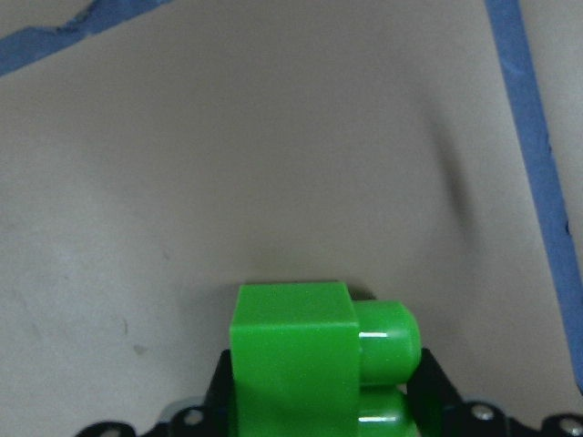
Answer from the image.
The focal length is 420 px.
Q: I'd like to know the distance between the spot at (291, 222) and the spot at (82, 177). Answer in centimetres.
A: Close to 7.2 cm.
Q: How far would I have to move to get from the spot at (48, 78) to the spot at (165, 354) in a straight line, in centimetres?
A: About 10.4 cm apart.
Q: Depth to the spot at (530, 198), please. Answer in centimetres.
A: Approximately 14.5 cm.
